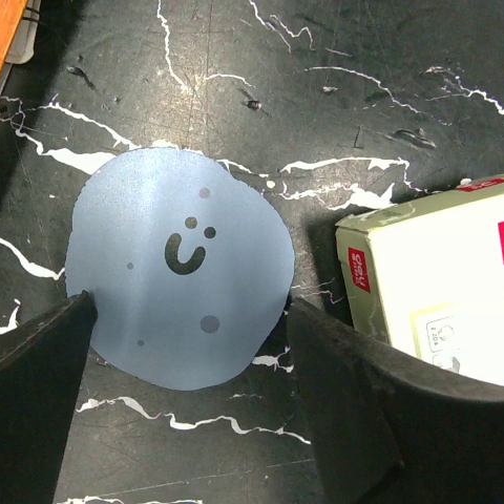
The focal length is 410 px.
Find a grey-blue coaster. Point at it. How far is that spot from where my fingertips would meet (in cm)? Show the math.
Where the fingertips would meet: pixel (186, 307), depth ≈ 14.9 cm
Grey-blue coaster: pixel (182, 254), depth ≈ 14.9 cm
Ahead = object depth − fingertip depth = 14.9 − 14.9 = 0.0 cm
Right of the fingertips ≈ -0.2 cm
Down from the fingertips ≈ -1.9 cm
Straight-line distance = √(ahead² + right² + down²) = √(0.0² + (-0.2)² + (-1.9)²) = 1.9 cm
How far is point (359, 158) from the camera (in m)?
0.143
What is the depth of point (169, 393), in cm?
15.8
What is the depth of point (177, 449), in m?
0.162
